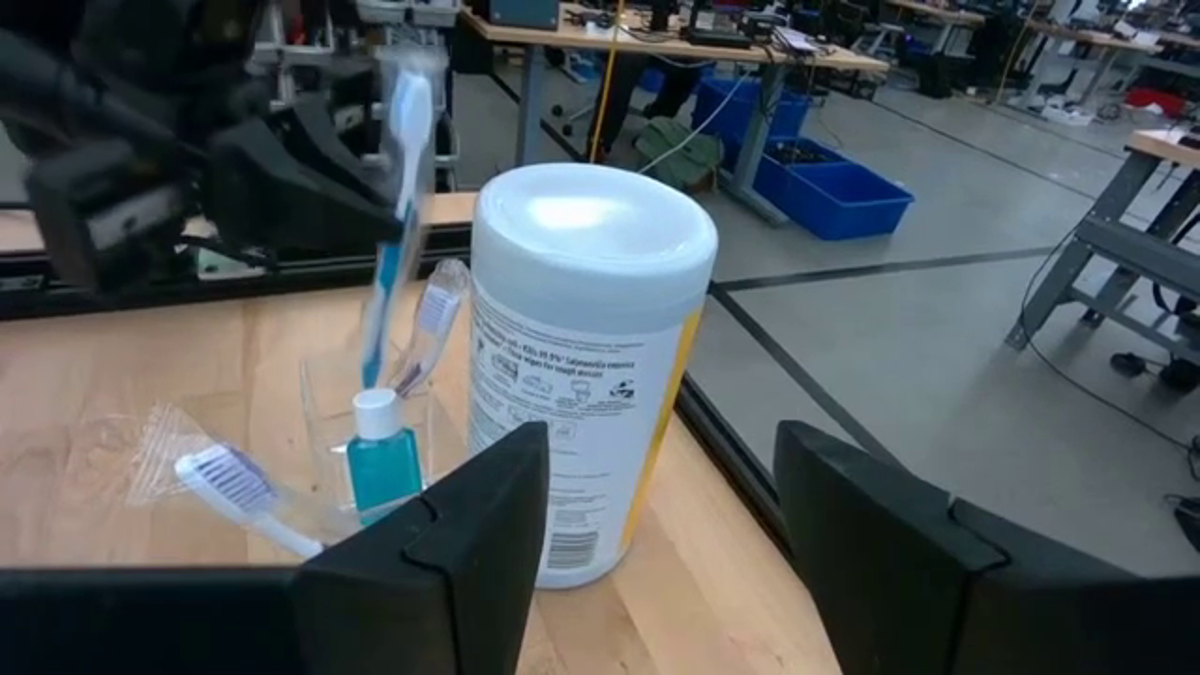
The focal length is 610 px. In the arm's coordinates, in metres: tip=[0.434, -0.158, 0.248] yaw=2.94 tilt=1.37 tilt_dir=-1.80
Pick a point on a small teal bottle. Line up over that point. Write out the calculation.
Small teal bottle: pixel (381, 462)
Where the gripper would land: below the image
Gap right in the image ≈ -0.106 m
Gap up in the image ≈ 0.150 m
Image right, in the arm's axes = (cos(yaw), sin(yaw)) = (cos(2.94), sin(2.94)) = (-0.980, 0.200)
Image up, in the arm's axes = (-sin(yaw), cos(yaw)) = (-0.200, -0.980)
Move = gap right * image right + gap up * image up = -0.106 * (-0.980, 0.200) + 0.150 * (-0.200, -0.980) = (0.074, -0.168) m
Goal = tip + move = (0.434, -0.158) + (0.074, -0.168) = (0.508, -0.326) m
Length of the move = sqrt(0.074^2 + (-0.168)^2) = 0.184 m
Lined up to begin with (within 0.02 m)? 0.184 >= 0.02, so no
